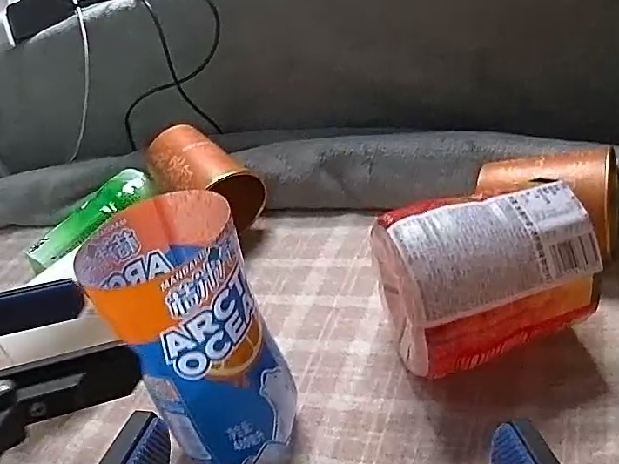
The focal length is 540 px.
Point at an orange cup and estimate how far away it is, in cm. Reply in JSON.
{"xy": [185, 159], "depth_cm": 38.1}
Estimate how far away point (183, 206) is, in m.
0.211
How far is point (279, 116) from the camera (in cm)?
44.3
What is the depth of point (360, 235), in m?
0.390
